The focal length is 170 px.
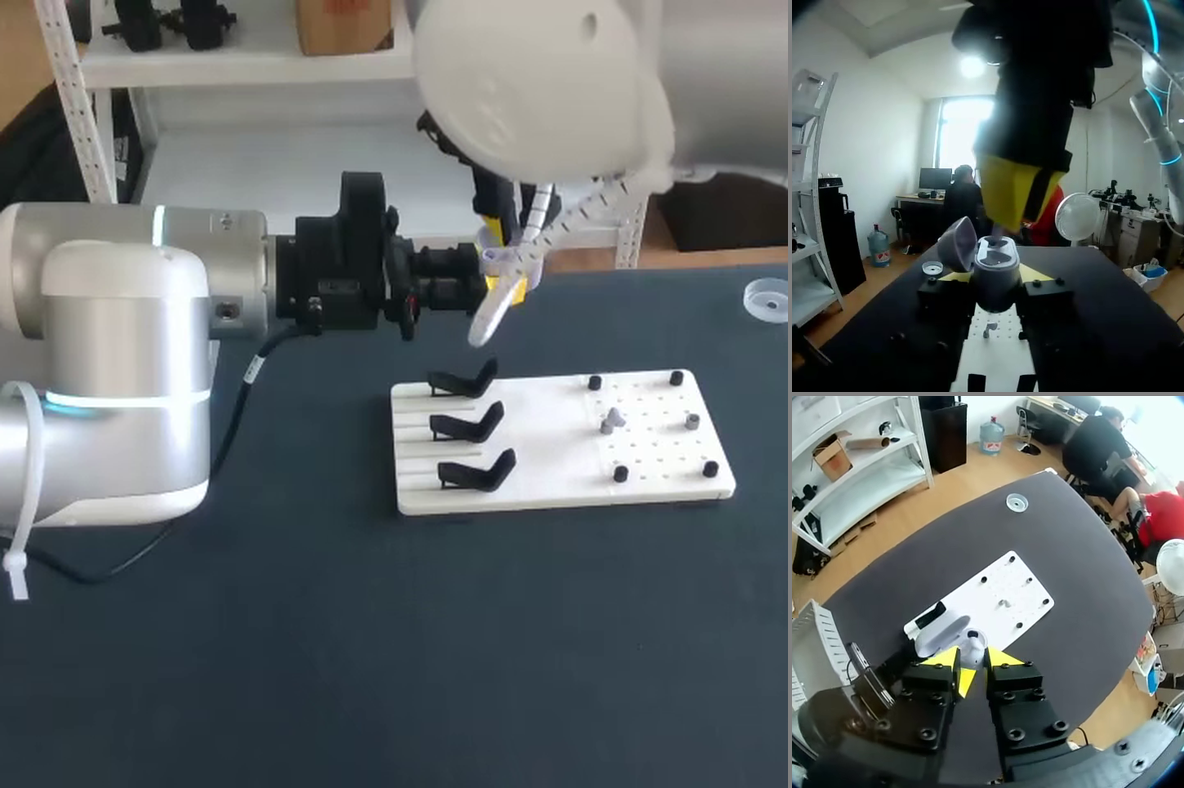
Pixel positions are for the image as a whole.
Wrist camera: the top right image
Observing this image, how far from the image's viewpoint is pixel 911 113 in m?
2.442

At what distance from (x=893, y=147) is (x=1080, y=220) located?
2466 mm

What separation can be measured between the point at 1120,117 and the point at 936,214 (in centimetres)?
321.9

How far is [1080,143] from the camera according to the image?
2524 mm

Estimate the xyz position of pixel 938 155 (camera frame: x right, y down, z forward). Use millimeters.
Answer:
(-884, -722, 2927)

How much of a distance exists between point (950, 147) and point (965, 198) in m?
1.470

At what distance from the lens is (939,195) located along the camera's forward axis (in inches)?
95.78

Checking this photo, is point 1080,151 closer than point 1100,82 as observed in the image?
No

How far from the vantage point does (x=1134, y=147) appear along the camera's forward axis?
1786 millimetres

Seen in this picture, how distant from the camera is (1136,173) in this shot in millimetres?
1821

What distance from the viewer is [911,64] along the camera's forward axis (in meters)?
1.610

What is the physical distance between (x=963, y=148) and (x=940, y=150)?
16.30 inches

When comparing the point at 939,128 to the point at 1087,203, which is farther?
the point at 939,128

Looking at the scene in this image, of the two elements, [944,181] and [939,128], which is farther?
[939,128]

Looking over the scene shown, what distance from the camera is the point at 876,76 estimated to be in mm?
1461

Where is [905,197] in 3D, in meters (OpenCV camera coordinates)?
(-1.168, 0.012, 2.226)

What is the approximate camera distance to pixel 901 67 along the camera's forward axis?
1.637 meters
